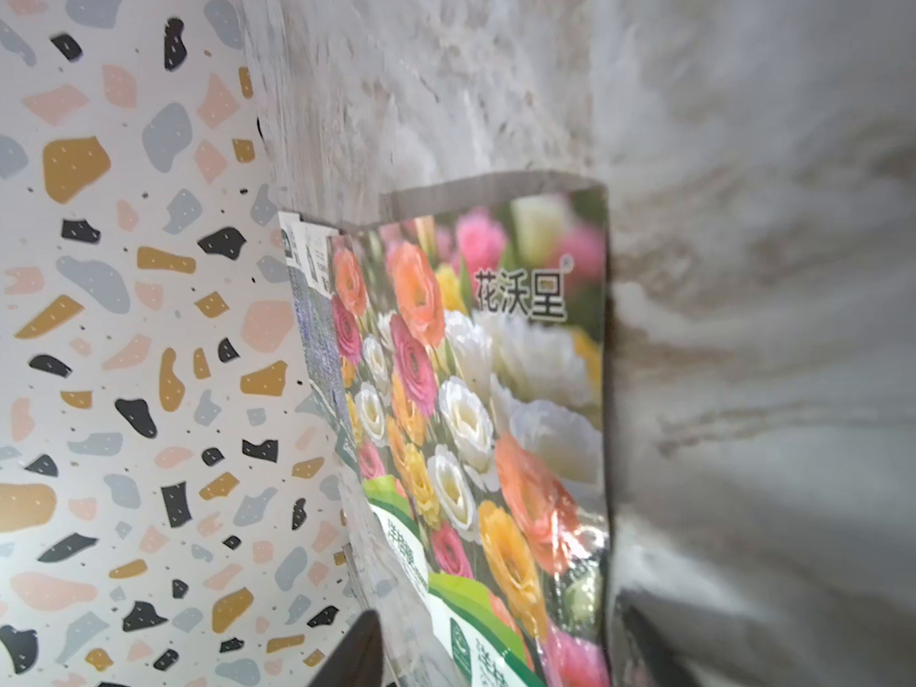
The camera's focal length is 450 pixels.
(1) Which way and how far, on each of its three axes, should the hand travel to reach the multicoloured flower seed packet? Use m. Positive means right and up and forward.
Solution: -0.008, +0.054, +0.045
